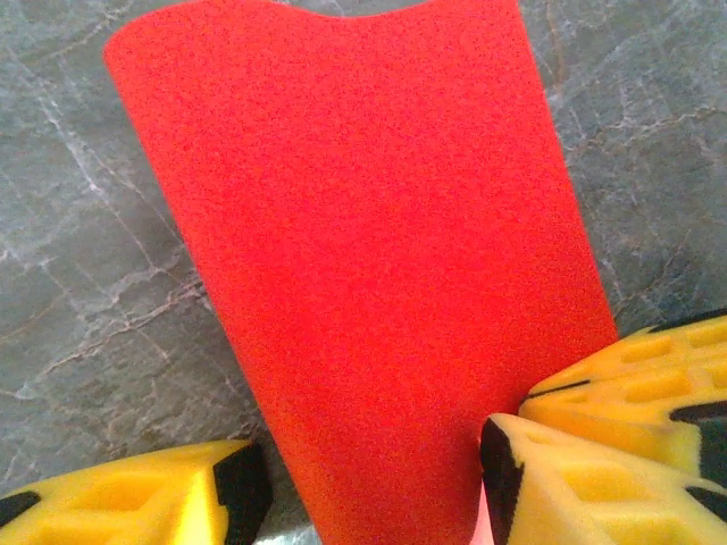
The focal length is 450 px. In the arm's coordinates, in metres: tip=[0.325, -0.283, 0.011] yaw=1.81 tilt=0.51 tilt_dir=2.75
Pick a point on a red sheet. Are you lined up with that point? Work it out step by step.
Red sheet: pixel (361, 175)
Going straight down, the gripper lands at: (363, 438)
Gap right in the image ~ -0.001 m
Gap up in the image ~ 0.055 m
Image right, in the arm's axes = (cos(yaw), sin(yaw)) = (cos(1.81), sin(1.81)) = (-0.237, 0.972)
Image up, in the arm's axes = (-sin(yaw), cos(yaw)) = (-0.972, -0.237)
Move = gap right * image right + gap up * image up = -0.001 * (-0.237, 0.972) + 0.055 * (-0.972, -0.237) = (-0.053, -0.014) m
Goal = tip + move = (0.325, -0.283) + (-0.053, -0.014) = (0.272, -0.297) m
Distance to move = sqrt((-0.053)**2 + (-0.014)**2) = 0.055 m
Lined up (within 0.02 m)? 0.055 >= 0.02, so no
